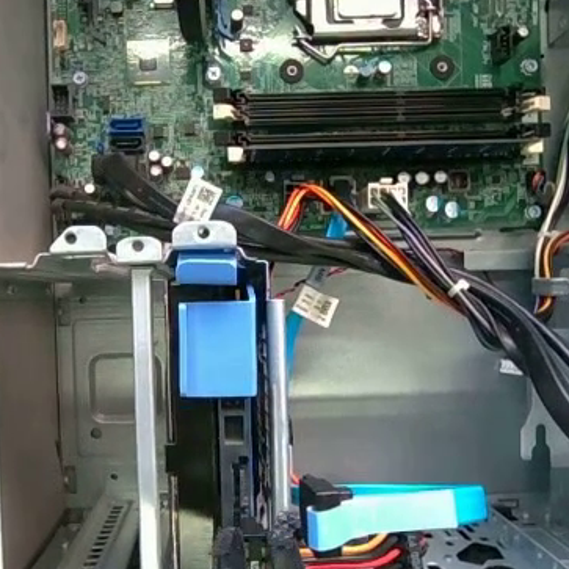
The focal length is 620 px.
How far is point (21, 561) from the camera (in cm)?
22.7
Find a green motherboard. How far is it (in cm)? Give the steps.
Position in the image: (126, 61)
Endpoints: (52, 81), (541, 81)
Apparent size = 541 - 52 = 489 px
True size ≈ 24.4 cm
Distance from the camera = focal length × true size / apparent size = 620 × 24.4 / 489 = 30.9 cm
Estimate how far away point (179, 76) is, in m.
0.31
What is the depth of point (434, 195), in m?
0.31
